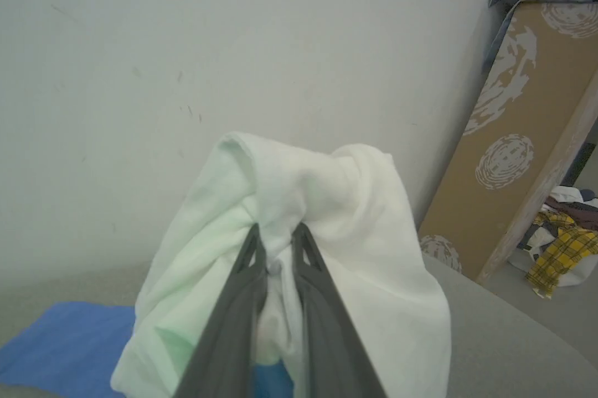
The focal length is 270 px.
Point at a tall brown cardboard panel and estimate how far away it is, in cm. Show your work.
Location: (534, 127)
Edge pixels: (472, 109), (578, 152)
Size in the image = sqrt((578 - 472)^2 + (152 - 109)^2) = 114 px
Actual size: about 35.1 cm
Depth = focal length * actual size / size in the image = 270 * 35.1 / 114 = 83.1 cm
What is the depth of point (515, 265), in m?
1.290
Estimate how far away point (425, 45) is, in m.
0.699
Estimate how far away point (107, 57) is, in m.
0.365
